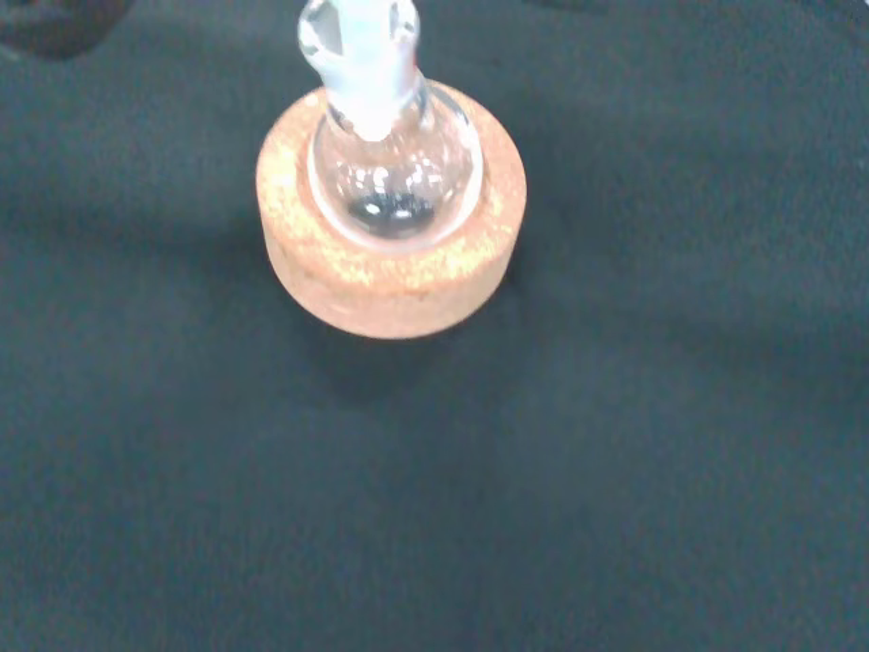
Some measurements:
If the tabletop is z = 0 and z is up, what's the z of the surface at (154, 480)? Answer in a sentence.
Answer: Its height is 0.000 meters.
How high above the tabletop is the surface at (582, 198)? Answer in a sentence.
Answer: It's 0.000 meters up.
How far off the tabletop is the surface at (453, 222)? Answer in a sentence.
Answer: Its height is 0.031 meters.
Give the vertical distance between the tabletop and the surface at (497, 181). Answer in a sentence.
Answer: It's 0.030 meters up.
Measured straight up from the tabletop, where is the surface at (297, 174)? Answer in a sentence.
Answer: Its height is 0.031 meters.
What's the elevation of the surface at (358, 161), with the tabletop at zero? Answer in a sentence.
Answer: Its height is 0.044 meters.
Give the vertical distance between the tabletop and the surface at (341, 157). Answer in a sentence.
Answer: It's 0.043 meters up.
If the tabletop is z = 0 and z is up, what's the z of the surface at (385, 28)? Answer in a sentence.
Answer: Its height is 0.085 meters.
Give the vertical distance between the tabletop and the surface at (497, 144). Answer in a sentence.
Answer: It's 0.030 meters up.
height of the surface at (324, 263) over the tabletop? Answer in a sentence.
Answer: It's 0.029 meters up.
